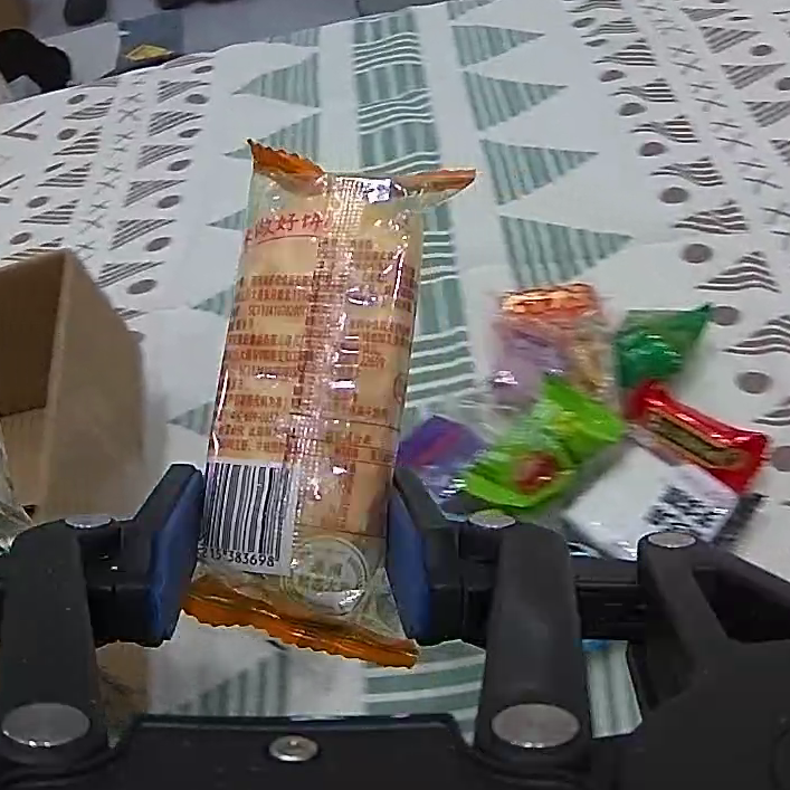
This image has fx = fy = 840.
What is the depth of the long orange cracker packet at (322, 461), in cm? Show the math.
Physical size ≈ 8.1 cm
Edges: (298, 644), (360, 174)
Size in pixels = √((360 − 298)² + (644 − 174)²) = 474 px
Depth = focal length × physical size / size in pixels = 840 × 8.1 / 474 = 14.4 cm
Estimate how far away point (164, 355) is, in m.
0.446
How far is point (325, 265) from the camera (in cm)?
14.0
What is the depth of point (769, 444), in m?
0.313
